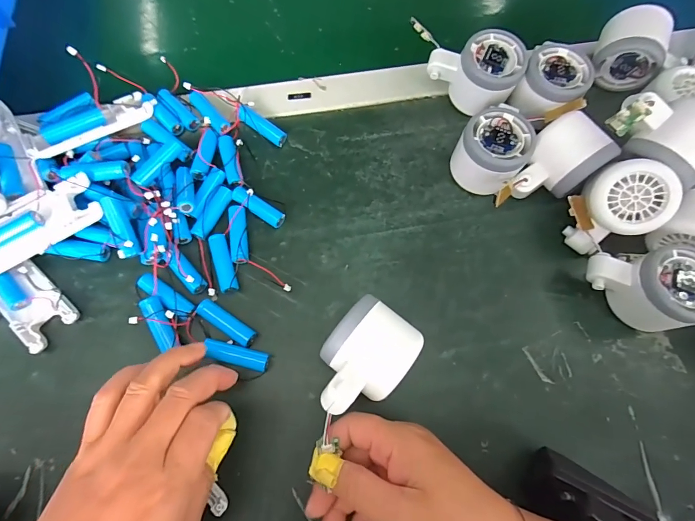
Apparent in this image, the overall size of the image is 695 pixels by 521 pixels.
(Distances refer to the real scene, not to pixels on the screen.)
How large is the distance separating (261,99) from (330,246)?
0.170m

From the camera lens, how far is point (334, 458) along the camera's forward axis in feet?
0.758

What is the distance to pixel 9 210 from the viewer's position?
0.948ft

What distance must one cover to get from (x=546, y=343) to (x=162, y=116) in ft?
1.294

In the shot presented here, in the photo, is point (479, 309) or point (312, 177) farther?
point (312, 177)

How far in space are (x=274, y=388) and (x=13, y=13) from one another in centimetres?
44.1

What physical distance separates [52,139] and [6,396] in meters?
0.209

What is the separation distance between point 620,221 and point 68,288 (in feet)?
1.485

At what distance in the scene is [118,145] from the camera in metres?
0.331

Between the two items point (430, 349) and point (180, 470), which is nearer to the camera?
point (180, 470)

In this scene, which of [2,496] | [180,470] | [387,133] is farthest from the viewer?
[387,133]

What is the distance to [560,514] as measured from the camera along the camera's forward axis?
232 millimetres

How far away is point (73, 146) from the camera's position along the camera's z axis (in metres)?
0.320

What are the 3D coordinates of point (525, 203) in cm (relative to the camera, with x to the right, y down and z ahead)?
(16.6, -5.3, 34.0)

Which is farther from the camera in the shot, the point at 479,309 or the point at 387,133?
the point at 387,133

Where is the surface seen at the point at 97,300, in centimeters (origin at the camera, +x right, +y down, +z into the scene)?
(-20.7, 3.4, 30.4)

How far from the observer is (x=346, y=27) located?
0.411 metres

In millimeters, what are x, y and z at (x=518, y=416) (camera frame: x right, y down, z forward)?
(130, 119, 280)

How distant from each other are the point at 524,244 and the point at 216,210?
0.911ft

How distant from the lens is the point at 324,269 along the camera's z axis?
0.317 meters

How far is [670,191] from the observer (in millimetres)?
273

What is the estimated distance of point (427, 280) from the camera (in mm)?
315

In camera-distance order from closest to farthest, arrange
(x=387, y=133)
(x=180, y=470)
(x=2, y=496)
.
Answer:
(x=180, y=470) → (x=2, y=496) → (x=387, y=133)
